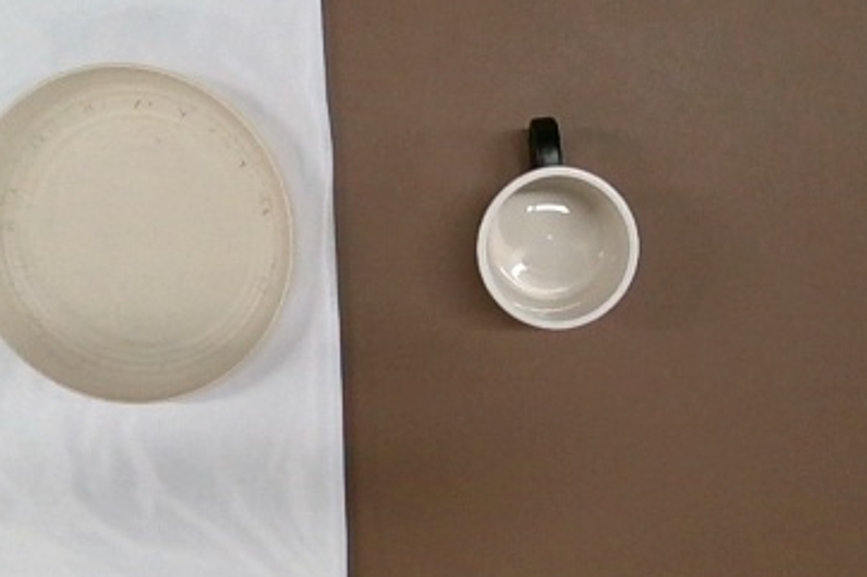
Prompt: how far is the cup near (x=561, y=231) from the plate near (x=125, y=202) in real life
In inches, please. Return JSON.
Response: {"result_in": 11.6}

Prompt: Let me know whether the cup near (x=561, y=231) exceeds 2 inches in width. Return JSON.
Response: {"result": true}

